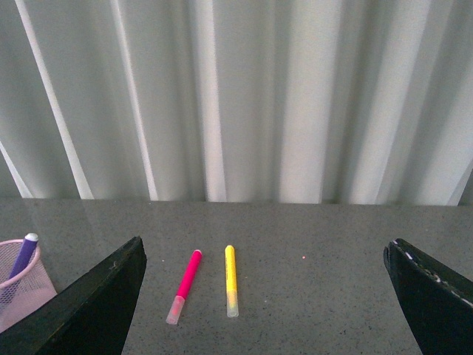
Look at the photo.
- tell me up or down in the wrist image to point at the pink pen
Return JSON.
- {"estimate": "down"}
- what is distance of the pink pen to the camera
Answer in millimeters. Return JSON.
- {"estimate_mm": 426}
